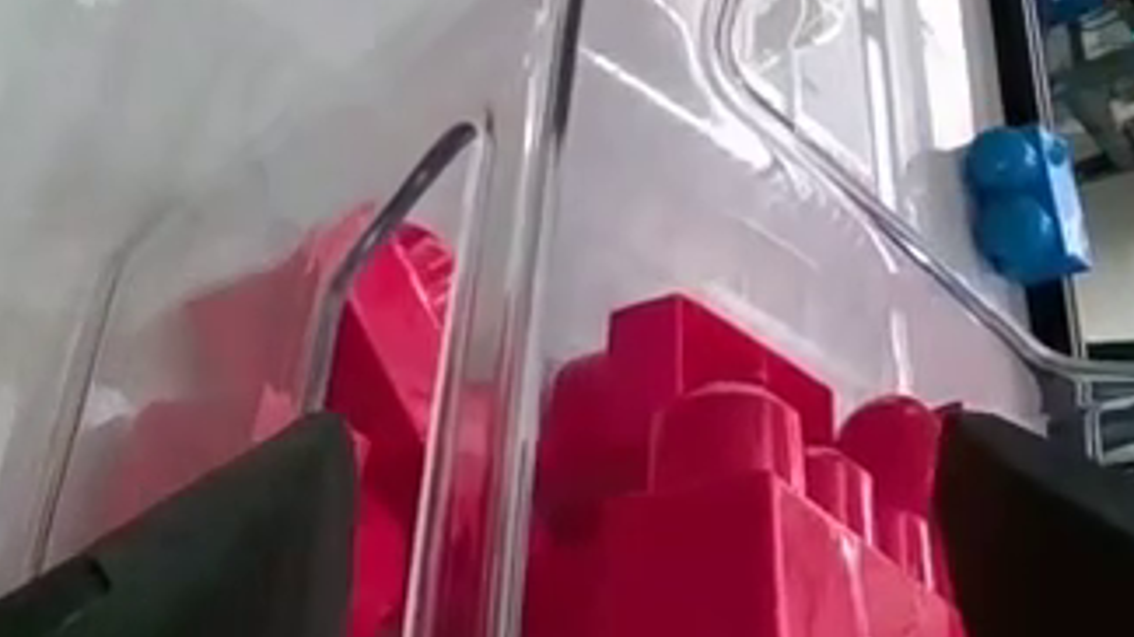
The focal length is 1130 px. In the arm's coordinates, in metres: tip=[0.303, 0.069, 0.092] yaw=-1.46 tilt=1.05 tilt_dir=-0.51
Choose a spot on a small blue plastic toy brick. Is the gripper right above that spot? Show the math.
Small blue plastic toy brick: at (1027, 218)
Spot straight below the gripper: (144, 599)
Gap right in the picture ≈ 0.374 m
Gap up in the picture ≈ 0.205 m
Picture right, in the arm's axes = (cos(yaw), sin(yaw)) = (cos(-1.46), sin(-1.46)) = (0.111, -0.994)
Picture up, in the arm's axes = (-sin(yaw), cos(yaw)) = (0.994, 0.111)
Move = gap right * picture right + gap up * picture up = 0.374 * (0.111, -0.994) + 0.205 * (0.994, 0.111) = (0.245, -0.349) m
Goal = tip + move = (0.303, 0.069) + (0.245, -0.349) = (0.548, -0.280) m
Distance to move = sqrt(0.245^2 + (-0.349)^2) = 0.426 m
Lined up (within 0.02 m)? 0.426 >= 0.02, so no
